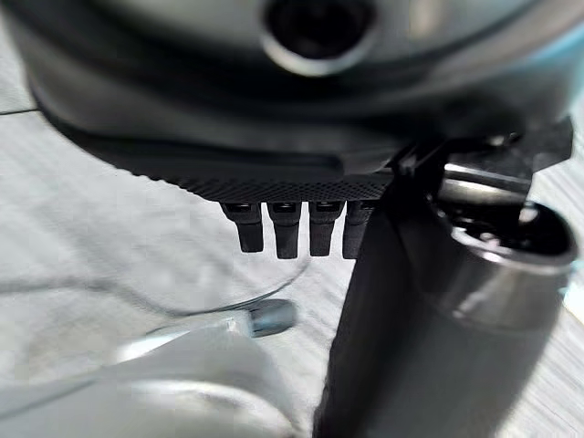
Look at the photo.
The distance between the camera and point (178, 60) comes out to 0.046 meters.
Point (560, 417) has a depth from the camera of 0.800 meters.
The depth at point (50, 15) is 0.043 meters.
Of point (196, 232) and point (352, 413), the one farther from the camera is point (196, 232).
The 3D distance between point (560, 417) and point (178, 60) comes to 1.229 meters.
Measured from the camera, point (342, 402) sits behind point (364, 17) by 0.028 meters.
